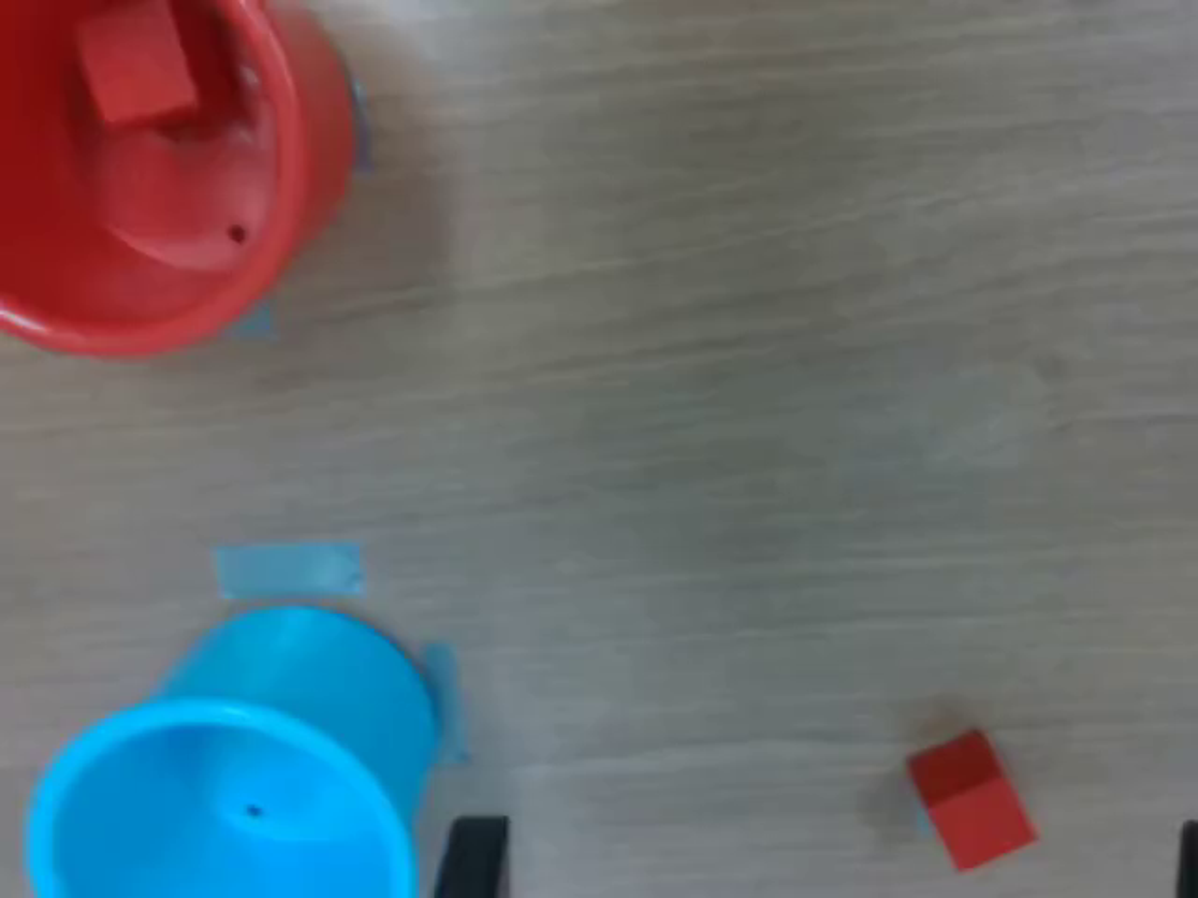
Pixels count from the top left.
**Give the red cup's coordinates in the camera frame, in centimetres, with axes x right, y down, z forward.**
(-12.2, -6.1, 31.1)

